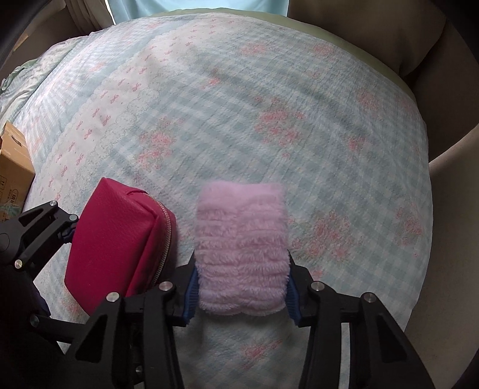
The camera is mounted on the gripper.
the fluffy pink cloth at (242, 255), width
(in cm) 4.7cm
